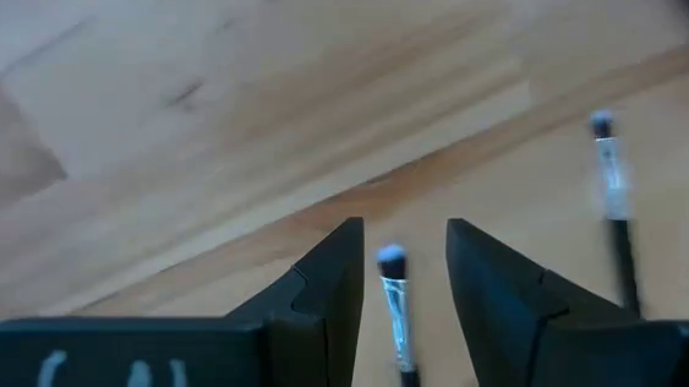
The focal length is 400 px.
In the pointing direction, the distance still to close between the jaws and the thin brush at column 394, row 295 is 4 cm.
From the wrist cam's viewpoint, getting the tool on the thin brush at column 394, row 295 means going down.
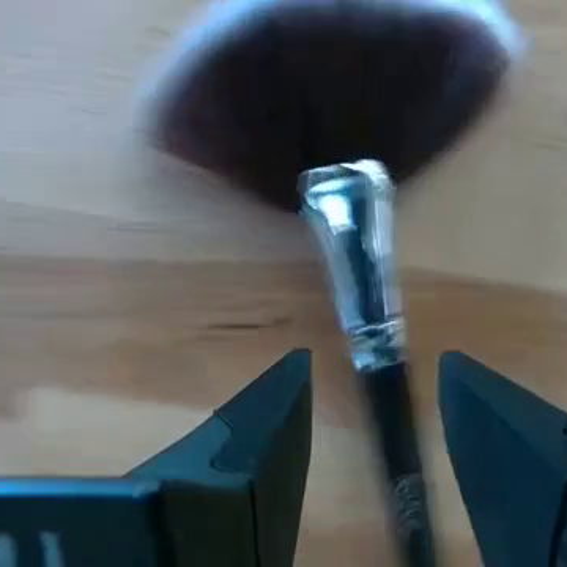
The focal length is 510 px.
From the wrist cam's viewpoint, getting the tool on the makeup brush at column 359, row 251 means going up.
